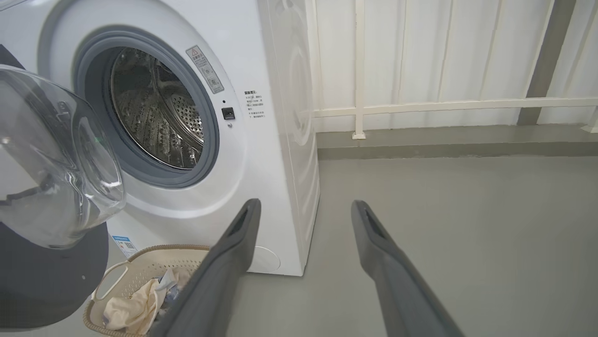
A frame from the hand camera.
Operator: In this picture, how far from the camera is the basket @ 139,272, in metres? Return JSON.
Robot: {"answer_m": 0.574}
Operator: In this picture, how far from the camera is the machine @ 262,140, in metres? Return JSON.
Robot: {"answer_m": 0.415}
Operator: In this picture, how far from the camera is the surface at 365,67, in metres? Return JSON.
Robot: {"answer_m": 1.093}
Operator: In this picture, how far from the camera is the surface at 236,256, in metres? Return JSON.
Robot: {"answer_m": 0.075}
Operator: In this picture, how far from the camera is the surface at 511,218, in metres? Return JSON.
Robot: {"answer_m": 0.682}
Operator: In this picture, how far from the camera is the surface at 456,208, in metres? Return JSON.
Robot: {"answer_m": 0.756}
